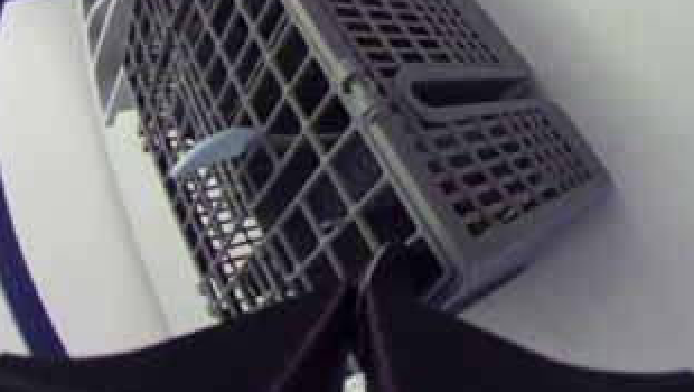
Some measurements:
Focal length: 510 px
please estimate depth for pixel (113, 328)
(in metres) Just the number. 0.656
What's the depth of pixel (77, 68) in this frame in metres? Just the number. 0.845
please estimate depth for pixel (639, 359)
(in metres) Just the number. 0.201
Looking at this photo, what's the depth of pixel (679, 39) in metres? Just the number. 0.163
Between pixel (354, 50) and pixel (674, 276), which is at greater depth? pixel (674, 276)
